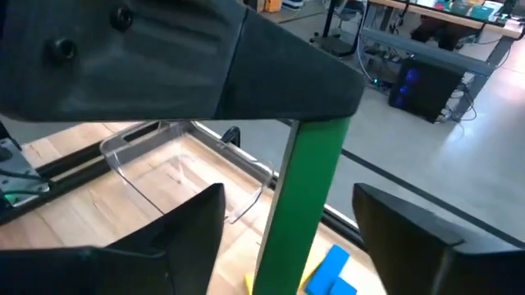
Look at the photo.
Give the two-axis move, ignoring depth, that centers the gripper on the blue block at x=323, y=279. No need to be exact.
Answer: right: 7 centimeters, then down: 26 centimeters
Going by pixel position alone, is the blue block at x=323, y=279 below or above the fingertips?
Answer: below
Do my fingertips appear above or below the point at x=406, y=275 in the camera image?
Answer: above
